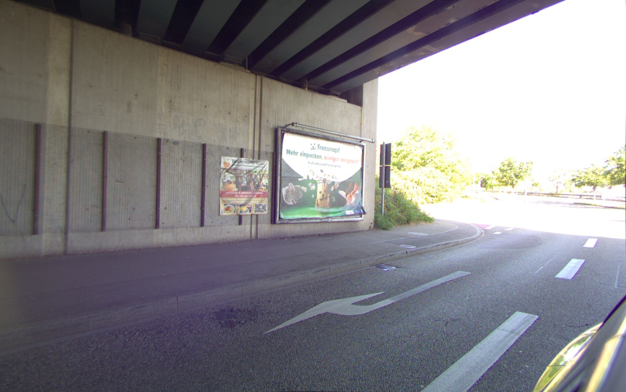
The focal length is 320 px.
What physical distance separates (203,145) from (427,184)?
148ft

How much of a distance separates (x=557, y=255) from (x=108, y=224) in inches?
432

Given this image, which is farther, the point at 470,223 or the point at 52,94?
the point at 470,223

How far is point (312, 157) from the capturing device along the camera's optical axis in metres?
10.3

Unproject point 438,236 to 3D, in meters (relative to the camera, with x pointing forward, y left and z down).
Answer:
(10.96, -4.40, 1.45)

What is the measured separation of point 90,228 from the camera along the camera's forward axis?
6.60m

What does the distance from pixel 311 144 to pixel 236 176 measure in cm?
277

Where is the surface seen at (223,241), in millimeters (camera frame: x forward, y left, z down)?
(8387, 2206, 1225)

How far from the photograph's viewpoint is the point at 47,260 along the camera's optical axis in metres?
5.74

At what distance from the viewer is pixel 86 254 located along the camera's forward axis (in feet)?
20.8

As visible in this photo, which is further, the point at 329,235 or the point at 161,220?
the point at 329,235

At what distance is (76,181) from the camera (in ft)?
21.0

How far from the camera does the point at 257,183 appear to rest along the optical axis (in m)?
9.03

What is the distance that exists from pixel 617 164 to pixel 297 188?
190 feet

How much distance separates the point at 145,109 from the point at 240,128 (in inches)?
92.7

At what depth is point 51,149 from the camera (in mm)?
6190

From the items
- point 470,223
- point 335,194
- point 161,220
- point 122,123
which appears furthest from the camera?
point 470,223

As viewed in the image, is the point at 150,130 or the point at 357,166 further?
the point at 357,166

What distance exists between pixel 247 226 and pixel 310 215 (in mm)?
2182

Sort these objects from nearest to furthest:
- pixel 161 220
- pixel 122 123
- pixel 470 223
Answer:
pixel 122 123 < pixel 161 220 < pixel 470 223

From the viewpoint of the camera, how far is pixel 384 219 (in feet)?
41.7

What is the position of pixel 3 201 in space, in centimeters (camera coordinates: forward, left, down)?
(575, 542, 15)

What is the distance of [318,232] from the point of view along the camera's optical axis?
10.6 metres
